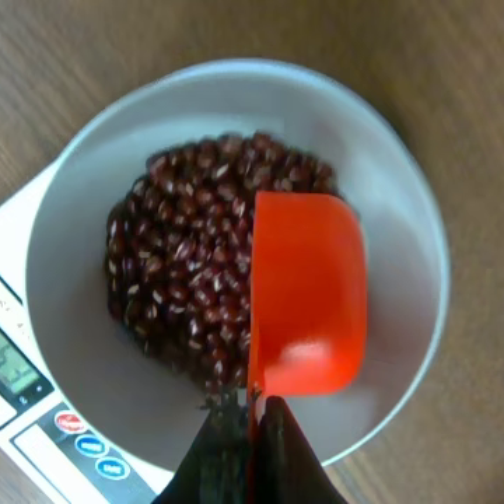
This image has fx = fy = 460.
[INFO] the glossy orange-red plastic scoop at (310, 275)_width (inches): 1.1
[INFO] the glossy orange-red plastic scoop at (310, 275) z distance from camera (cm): 10.6
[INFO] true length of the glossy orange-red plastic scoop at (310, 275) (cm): 4.9
